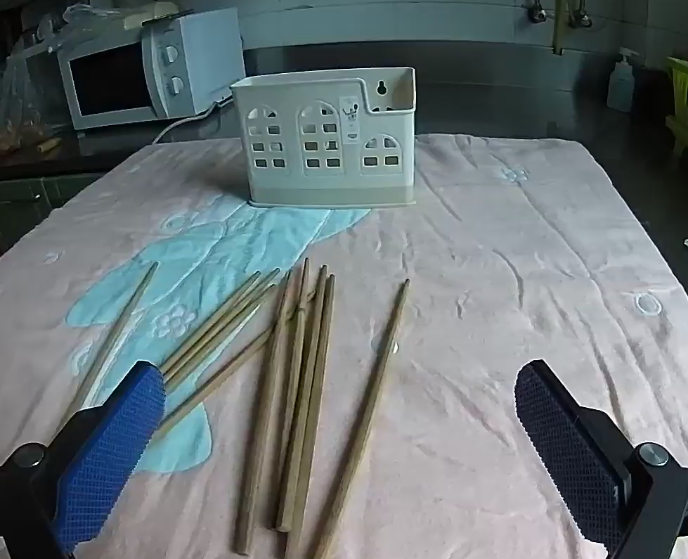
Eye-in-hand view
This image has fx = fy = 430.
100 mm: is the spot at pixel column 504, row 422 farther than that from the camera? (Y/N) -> Y.
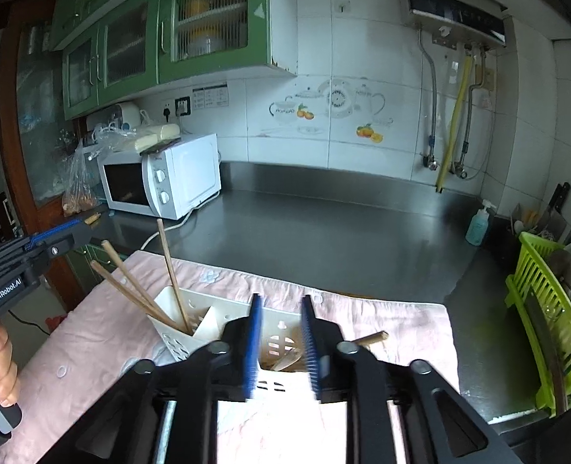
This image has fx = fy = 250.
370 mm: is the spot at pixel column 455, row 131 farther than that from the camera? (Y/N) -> Y.
